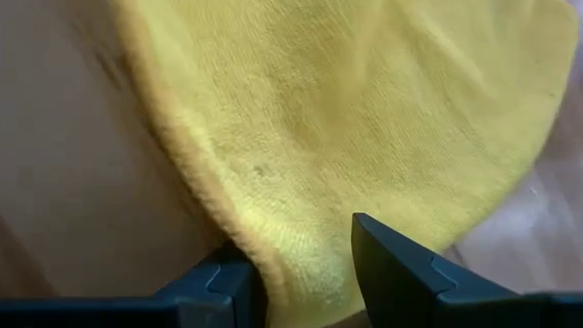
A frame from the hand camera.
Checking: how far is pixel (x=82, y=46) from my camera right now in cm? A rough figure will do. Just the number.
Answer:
9
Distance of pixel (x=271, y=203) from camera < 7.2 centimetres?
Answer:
no
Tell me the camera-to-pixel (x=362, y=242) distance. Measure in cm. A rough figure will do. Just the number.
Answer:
9
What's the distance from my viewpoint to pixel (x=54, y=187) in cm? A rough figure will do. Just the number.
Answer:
8
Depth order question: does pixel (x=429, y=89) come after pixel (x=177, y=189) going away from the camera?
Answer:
yes
